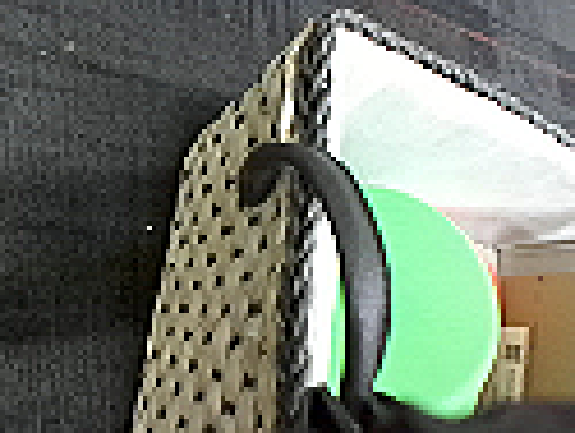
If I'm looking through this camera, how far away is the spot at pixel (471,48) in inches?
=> 23.1
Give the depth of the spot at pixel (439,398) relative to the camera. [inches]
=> 8.5
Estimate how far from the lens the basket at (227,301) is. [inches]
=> 7.6
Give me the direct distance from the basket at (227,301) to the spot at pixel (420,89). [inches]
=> 6.1
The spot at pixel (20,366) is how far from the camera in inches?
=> 9.3
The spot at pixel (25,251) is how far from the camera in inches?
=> 9.9
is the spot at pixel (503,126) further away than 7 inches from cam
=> Yes.
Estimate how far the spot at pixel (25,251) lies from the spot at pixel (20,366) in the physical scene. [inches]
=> 2.8
